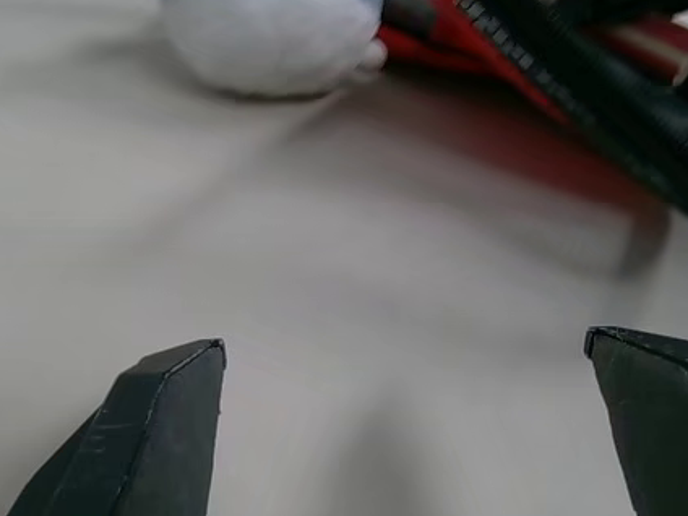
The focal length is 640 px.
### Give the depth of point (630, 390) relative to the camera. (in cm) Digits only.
9.2

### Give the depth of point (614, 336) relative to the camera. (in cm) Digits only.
10.0

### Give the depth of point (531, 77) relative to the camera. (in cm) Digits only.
17.7

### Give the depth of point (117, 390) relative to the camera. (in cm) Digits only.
7.5

